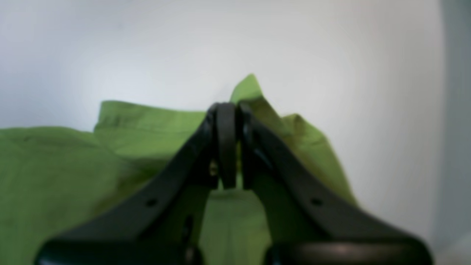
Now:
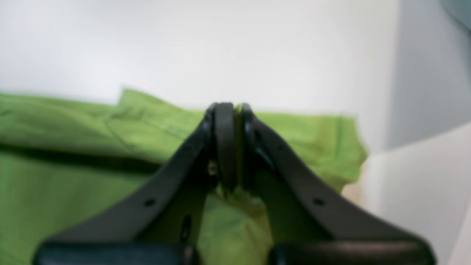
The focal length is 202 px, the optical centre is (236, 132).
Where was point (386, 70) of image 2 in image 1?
[428, 145]
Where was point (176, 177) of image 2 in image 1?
on the gripper
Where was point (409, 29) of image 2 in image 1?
[459, 81]
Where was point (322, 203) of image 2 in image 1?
on the gripper
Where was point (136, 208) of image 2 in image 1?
on the gripper
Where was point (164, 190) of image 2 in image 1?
on the gripper
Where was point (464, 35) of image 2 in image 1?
out of view
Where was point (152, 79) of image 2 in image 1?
hidden
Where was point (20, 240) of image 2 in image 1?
out of view
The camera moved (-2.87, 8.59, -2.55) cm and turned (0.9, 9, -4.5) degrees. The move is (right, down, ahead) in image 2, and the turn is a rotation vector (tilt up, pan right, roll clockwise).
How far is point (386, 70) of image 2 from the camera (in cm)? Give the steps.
Same point in image 1: (428, 145)
Lens distortion: small
Without the rotation = (428, 145) rotated by (-0.9, -9, 4.5) degrees = (374, 159)
Disparity in y = 159 − 70 = 89 px
Pixels from centre = 159 − 132 = 27 px
Depth = (focal length × move down − pixels from centre × move ahead) / disparity = (202 × 8.59 − 27 × (-2.55)) / 89 = (1735.18 − (-68.85)) / 89 = 1804.03 / 89 = 20.3 cm
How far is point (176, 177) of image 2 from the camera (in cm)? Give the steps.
Same point in image 1: it moves with the camera, so can't triangulate
Depth ≈ 6.7 cm
